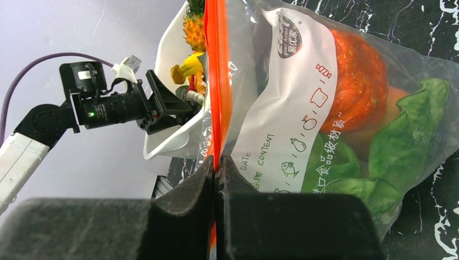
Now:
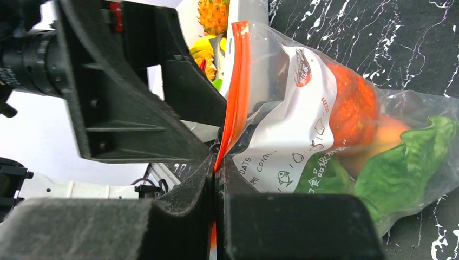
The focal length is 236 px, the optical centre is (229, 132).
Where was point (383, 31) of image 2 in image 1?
[357, 22]
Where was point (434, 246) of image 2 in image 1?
[437, 229]
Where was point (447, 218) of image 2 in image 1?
[445, 197]
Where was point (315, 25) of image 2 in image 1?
hidden
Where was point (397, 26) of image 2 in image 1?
[369, 15]
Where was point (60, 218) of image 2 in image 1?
on the gripper
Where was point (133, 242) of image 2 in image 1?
on the gripper
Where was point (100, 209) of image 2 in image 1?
on the gripper
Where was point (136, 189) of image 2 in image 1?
hidden
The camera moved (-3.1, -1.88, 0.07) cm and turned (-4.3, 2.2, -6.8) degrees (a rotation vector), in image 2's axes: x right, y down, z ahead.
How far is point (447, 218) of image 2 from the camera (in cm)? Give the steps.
Match in image 1: (445, 197)
Lens distortion: small
Without the rotation = (445, 197) rotated by (4.3, -2.2, 6.8) degrees = (417, 200)
Parallax in x = 417 − 447 = -30 px
Pixels from centre = 417 − 229 = 188 px
Depth = (focal length × move right − pixels from centre × move ahead) / parallax = (236 × (-3.1) − 188 × 0.07) / (-30) = (-731.6 − 13.16) / (-30) = -744.76 / (-30) = 24.8 cm
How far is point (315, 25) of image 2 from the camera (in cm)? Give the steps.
Match in image 1: hidden, so can't triangulate
Estimated depth ≈ 46.6 cm
